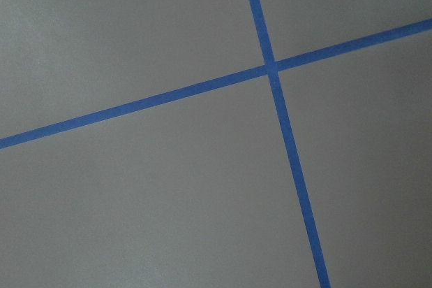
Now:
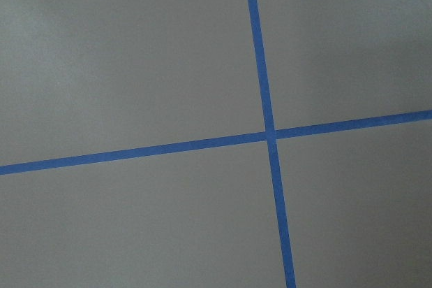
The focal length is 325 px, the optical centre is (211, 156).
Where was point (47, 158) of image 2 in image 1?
[35, 127]
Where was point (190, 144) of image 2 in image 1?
[184, 90]
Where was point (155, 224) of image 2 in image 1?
[160, 180]
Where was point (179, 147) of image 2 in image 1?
[173, 96]
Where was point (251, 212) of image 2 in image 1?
[260, 155]
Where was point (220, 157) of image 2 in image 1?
[219, 100]
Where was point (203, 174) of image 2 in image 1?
[203, 121]
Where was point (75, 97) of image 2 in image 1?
[52, 56]
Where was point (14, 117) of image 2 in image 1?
out of view
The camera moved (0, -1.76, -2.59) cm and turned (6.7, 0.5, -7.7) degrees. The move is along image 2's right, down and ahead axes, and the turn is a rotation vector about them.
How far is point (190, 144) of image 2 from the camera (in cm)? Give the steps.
Match in image 1: (184, 90)
Lens distortion: small
Corrected for the turn = (184, 90) rotated by (-6.7, -0.5, 7.7) degrees = (188, 126)
Shift in y = 126 - 144 = -18 px
Pixels from centre = 126 - 156 = -30 px
Depth = (focal length × move down - pixels from centre × move ahead) / shift = (325 × (-1.76) - (-30) × (-2.59)) / (-18) = (-572 - 77.7) / (-18) = -649.7 / (-18) = 36.1 cm
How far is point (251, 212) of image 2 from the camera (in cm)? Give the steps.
Match in image 1: (260, 155)
Lens distortion: small
Corrected for the turn = (260, 155) rotated by (-6.7, -0.5, 7.7) degrees = (255, 199)
Shift in y = 199 - 212 = -13 px
Pixels from centre = 199 - 156 = 43 px
Depth = (focal length × move down - pixels from centre × move ahead) / shift = (325 × (-1.76) - 43 × (-2.59)) / (-13) = (-572 - (-111.37)) / (-13) = -460.63 / (-13) = 35.4 cm
